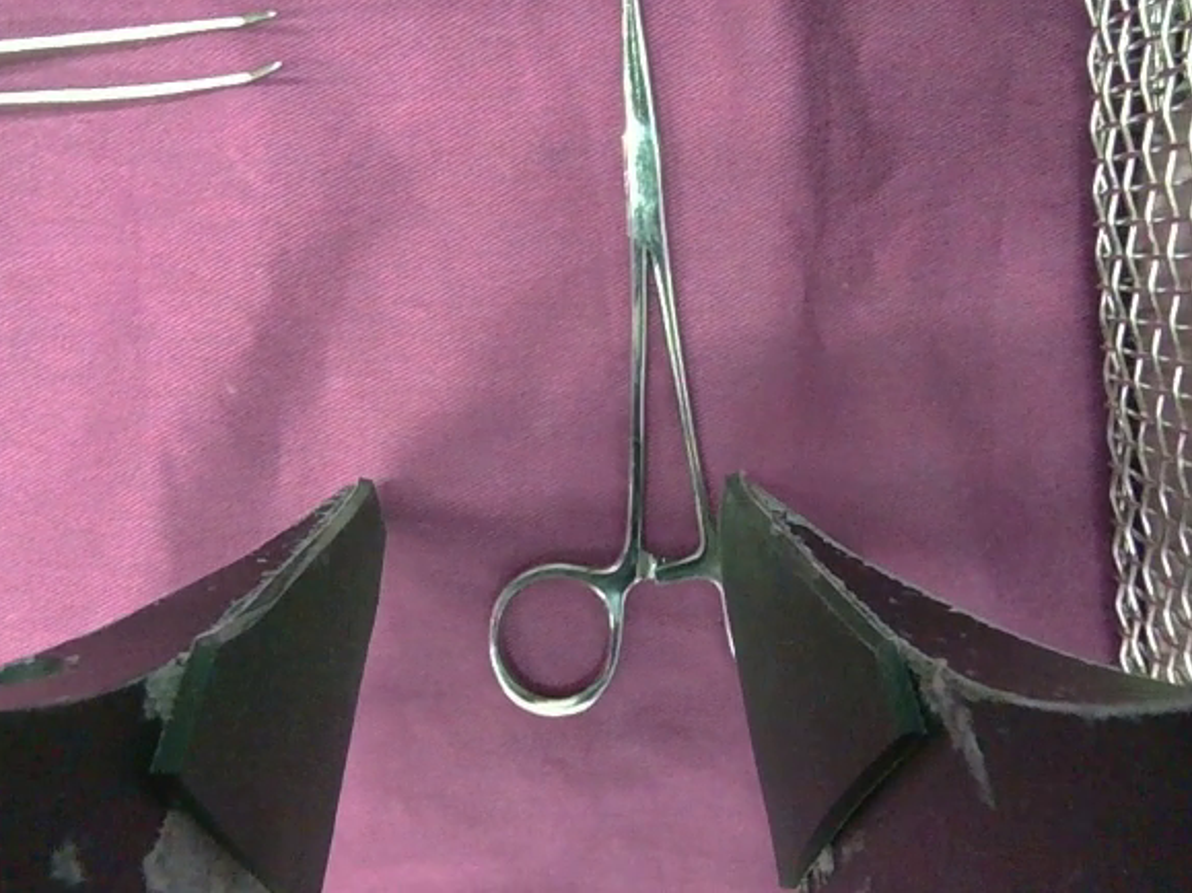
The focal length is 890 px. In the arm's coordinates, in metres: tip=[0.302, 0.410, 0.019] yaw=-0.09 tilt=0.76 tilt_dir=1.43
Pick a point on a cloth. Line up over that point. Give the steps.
Cloth: at (79, 328)
Spot straight below the gripper: (546, 491)
Error right in the picture ≈ -0.081 m
Error up in the picture ≈ 0.029 m
Picture right, in the arm's axes = (cos(yaw), sin(yaw)) = (cos(-0.09), sin(-0.09)) = (0.996, -0.090)
Picture up, in the arm's axes = (-sin(yaw), cos(yaw)) = (0.090, 0.996)
Move = error right * picture right + error up * picture up = -0.081 * (0.996, -0.090) + 0.029 * (0.090, 0.996) = (-0.078, 0.036) m
Goal = tip + move = (0.302, 0.410) + (-0.078, 0.036) = (0.224, 0.446) m
Length of the move = sqrt((-0.078)^2 + 0.036^2) = 0.086 m
Lined up before the move (within 0.02 m)? 0.086 >= 0.02, so no
